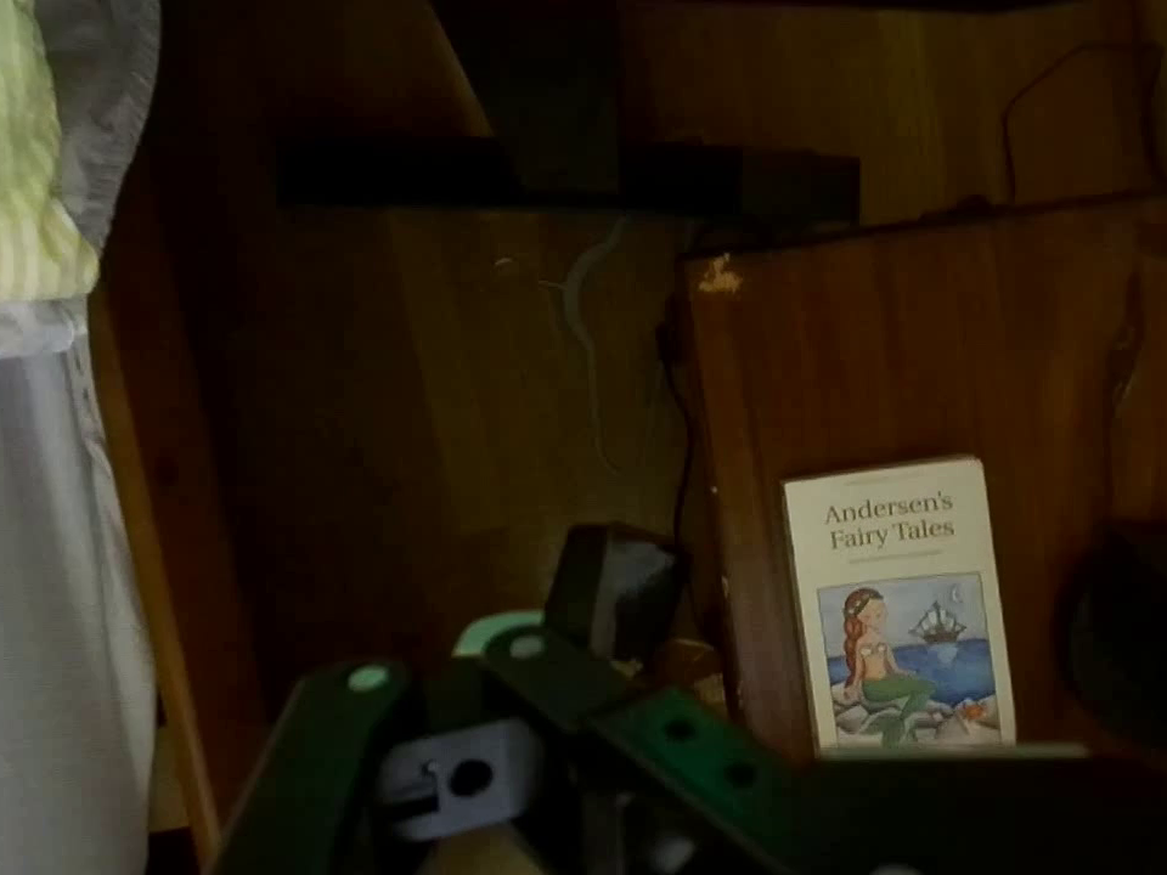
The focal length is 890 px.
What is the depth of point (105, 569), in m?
0.535
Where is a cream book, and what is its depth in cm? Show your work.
Position in the image: (886, 524)
Opposite edges: (799, 623), (998, 598)
Apparent size = sqrt((998 - 799)^2 + (623 - 598)^2) = 201 px
Real size: about 12.8 cm
Depth = focal length * real size / apparent size = 890 * 12.8 / 201 = 56.7 cm
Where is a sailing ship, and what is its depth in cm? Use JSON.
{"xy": [941, 627], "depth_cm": 57.5}
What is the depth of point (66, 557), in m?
0.505
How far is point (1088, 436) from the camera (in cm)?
60.9
